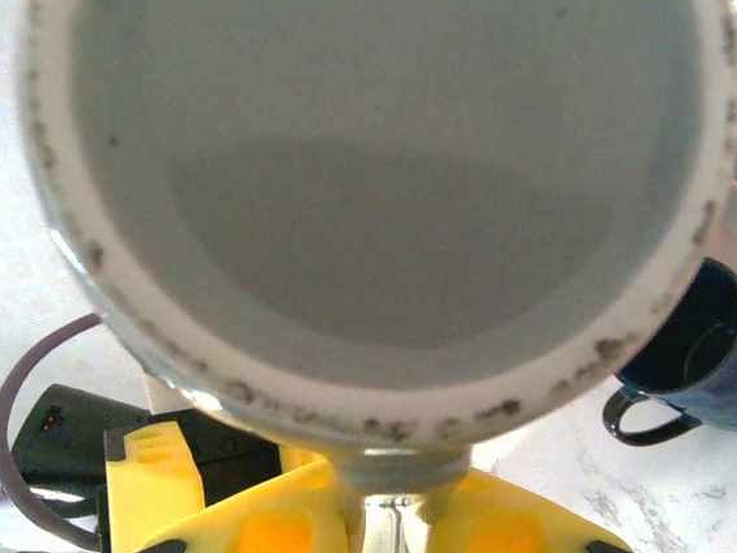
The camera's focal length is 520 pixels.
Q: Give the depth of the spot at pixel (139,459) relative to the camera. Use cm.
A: It's roughly 17.0 centimeters from the lens.
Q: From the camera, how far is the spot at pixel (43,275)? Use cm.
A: About 65.3 centimeters.
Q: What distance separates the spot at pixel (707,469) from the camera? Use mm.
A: Somewhere near 319 millimeters.
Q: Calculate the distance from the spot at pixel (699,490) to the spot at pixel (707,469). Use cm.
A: Somewhere around 1.4 centimeters.
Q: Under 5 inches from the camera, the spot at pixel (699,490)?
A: No.
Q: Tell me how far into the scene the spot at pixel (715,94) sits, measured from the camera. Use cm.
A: The camera is 6.1 centimeters from the spot at pixel (715,94).
